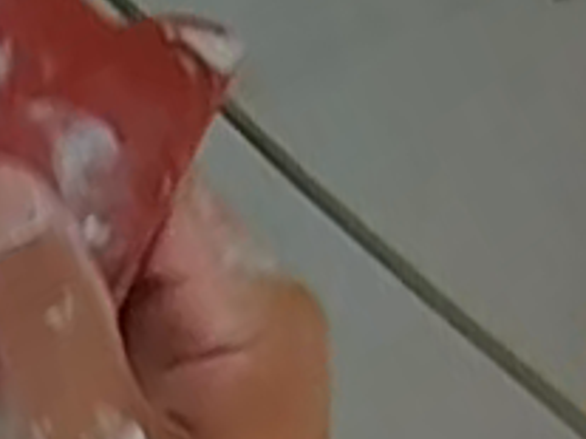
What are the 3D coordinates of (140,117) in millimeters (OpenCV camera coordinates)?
(-29, -19, 308)

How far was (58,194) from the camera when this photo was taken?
1.051 feet

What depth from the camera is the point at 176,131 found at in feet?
1.012

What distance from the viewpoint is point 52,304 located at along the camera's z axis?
0.313 meters

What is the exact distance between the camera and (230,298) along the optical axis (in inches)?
12.58

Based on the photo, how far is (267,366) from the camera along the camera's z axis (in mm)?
322

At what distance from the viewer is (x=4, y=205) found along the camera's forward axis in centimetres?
31.4

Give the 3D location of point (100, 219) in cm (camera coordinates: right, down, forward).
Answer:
(-3.8, 0.0, 32.5)

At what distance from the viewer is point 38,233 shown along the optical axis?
1.044ft

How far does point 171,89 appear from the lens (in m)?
0.303

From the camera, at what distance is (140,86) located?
304 millimetres
